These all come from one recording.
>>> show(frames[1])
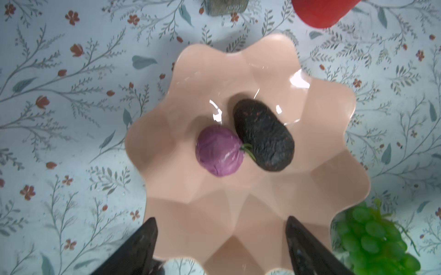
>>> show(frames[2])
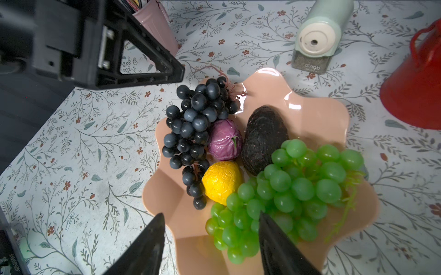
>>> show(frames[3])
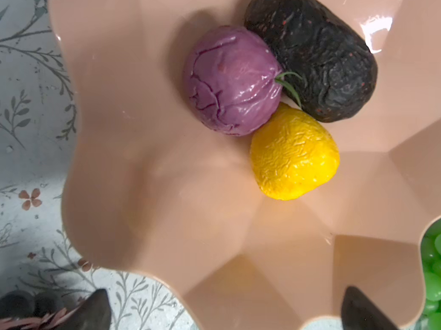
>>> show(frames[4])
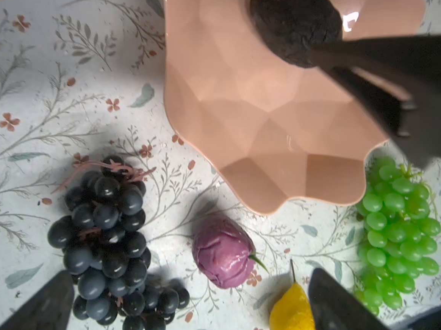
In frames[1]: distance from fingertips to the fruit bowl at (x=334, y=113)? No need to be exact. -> Approximately 18 centimetres
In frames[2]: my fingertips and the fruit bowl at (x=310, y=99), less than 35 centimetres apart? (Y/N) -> Y
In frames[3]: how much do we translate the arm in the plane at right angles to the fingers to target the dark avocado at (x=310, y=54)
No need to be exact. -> Right 5 centimetres, up 6 centimetres
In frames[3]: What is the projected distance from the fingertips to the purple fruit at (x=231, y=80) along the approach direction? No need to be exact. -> Approximately 8 centimetres
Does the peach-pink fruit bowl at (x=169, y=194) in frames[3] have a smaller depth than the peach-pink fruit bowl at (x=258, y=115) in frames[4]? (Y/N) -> Y
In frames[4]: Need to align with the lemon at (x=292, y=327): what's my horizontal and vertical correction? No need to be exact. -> Right 10 centimetres, down 18 centimetres
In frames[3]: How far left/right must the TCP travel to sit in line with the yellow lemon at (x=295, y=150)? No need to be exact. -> Right 4 centimetres
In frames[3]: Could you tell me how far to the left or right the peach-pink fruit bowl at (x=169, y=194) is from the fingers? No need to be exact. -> Left 3 centimetres
